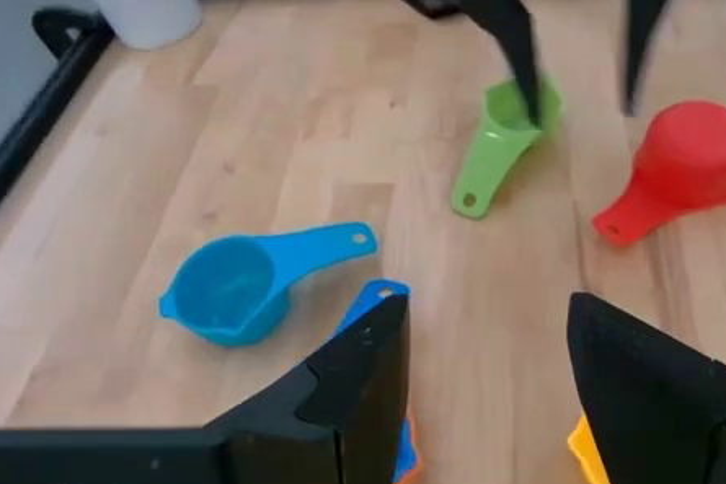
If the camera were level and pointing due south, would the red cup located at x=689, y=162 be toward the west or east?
West.
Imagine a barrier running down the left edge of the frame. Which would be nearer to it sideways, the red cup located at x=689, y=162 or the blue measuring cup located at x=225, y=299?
The blue measuring cup.
